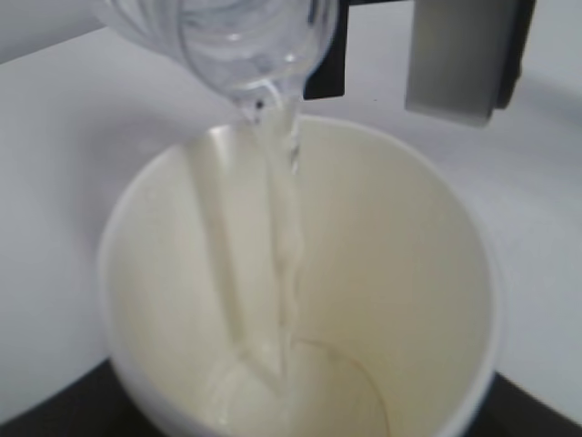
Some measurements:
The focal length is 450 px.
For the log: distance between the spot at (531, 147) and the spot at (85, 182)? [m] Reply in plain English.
As the crow flies, the spot at (531, 147) to the spot at (85, 182) is 0.305 m.
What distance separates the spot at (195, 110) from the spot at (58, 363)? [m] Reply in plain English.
Measured in 3D, the distance from the spot at (195, 110) to the spot at (58, 363) is 0.194 m.
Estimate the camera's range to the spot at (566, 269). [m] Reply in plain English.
The z-distance from the camera to the spot at (566, 269) is 0.253 m.
